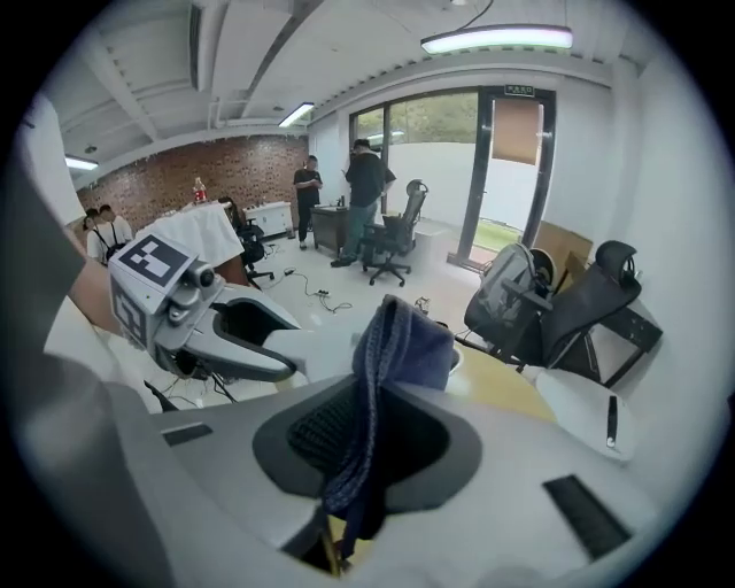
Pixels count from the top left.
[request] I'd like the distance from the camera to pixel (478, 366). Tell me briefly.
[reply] Approximately 0.37 m.
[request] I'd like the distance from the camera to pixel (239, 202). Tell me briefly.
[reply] Approximately 2.98 m.
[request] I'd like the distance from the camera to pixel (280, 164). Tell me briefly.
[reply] Approximately 3.16 m.
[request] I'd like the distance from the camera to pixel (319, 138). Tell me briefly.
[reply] Approximately 2.98 m.
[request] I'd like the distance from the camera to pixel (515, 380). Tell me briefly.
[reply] Approximately 0.32 m.
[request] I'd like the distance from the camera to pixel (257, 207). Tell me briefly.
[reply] Approximately 3.11 m.
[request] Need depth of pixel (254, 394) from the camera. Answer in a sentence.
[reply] The depth is 0.88 m.
